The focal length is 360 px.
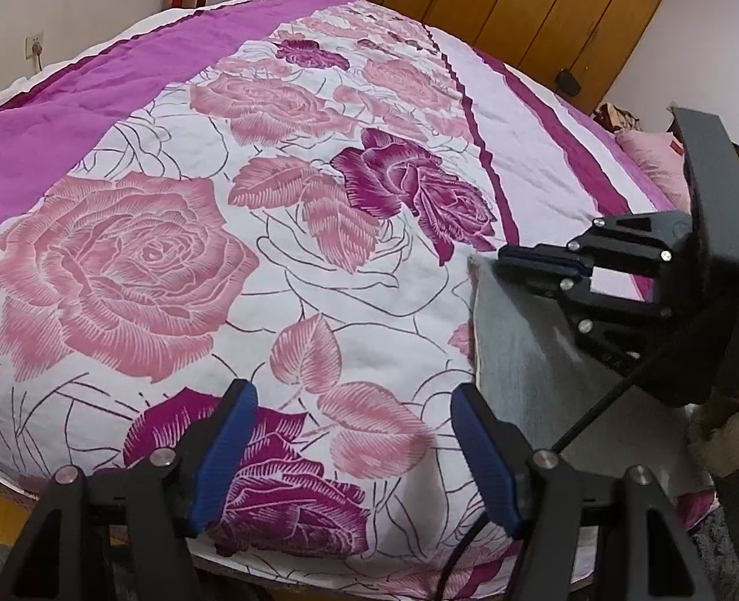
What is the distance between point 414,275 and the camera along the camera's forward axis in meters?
0.195

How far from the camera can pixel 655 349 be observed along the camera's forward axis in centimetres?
14.1

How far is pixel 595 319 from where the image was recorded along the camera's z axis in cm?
17.2

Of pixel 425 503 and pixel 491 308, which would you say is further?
pixel 491 308

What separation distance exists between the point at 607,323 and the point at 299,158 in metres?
0.211

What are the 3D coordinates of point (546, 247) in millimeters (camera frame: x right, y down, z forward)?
(115, -34, 208)

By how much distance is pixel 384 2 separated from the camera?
2154mm

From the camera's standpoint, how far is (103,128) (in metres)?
0.160

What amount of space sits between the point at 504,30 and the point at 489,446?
3145mm

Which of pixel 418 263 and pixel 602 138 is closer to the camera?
pixel 418 263

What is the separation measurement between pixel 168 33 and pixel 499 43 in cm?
290.8

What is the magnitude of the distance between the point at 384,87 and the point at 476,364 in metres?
0.341

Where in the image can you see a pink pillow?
[651,160]

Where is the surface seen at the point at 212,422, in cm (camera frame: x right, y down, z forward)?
(-4.3, 3.4, 8.9)

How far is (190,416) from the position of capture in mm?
104

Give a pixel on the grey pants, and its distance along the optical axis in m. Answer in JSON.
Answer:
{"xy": [518, 357], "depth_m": 0.185}

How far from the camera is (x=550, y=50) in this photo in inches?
84.03

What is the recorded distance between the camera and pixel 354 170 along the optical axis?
22.8 centimetres

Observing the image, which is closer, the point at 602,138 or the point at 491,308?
the point at 491,308
